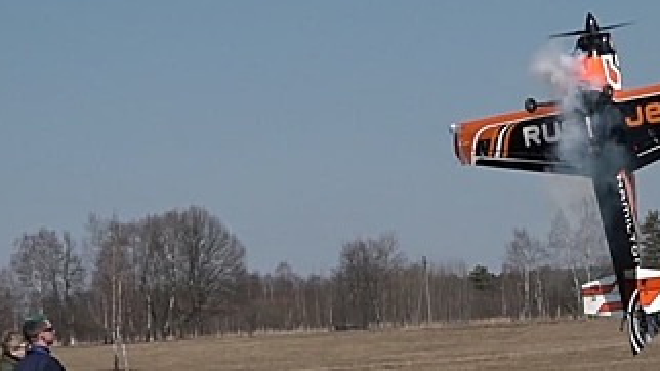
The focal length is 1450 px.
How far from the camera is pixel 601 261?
17112mm

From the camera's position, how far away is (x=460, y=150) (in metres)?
17.4

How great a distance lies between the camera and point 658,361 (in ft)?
156

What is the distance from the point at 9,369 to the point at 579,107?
273 inches

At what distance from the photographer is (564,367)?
49.6m

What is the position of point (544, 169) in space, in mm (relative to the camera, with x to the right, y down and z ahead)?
(2520, -194, 16924)

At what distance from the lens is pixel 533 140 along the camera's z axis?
661 inches

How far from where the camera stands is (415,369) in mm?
56804

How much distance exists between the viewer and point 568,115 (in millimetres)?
16521

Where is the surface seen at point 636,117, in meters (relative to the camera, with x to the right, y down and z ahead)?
(3.46, -0.76, 16.19)

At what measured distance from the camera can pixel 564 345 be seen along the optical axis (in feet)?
238

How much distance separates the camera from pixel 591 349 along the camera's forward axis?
213ft

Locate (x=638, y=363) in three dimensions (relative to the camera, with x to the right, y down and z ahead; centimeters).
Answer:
(1020, 590, 4731)
